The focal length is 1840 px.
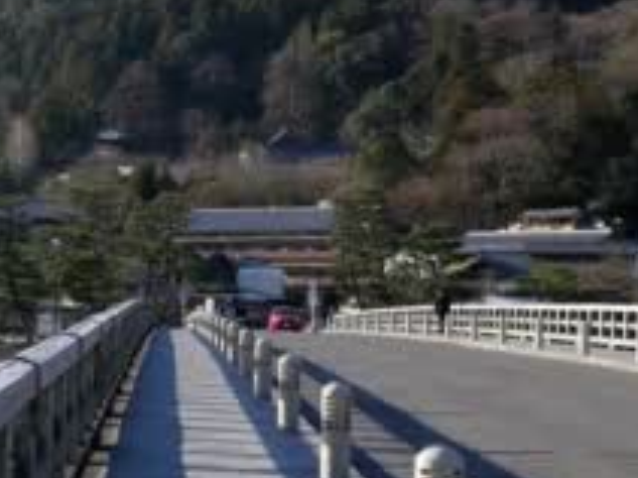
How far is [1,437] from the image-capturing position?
8.15 meters

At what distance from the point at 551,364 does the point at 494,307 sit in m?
15.7

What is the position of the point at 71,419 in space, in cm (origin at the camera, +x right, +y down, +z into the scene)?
(-197, 143, 1447)

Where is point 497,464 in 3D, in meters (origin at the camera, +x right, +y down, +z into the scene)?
(1.68, 2.13, 17.45)

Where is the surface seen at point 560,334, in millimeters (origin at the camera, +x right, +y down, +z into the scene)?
(6154, 2443, 47420)

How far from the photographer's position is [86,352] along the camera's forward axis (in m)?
16.1

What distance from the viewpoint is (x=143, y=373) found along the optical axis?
1259 inches

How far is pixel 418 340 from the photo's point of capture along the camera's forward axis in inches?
2309

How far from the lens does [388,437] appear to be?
67.7 feet

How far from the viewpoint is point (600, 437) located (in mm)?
20697

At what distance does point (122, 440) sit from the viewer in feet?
61.6

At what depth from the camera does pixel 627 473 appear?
1680cm

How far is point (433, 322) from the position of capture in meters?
64.0
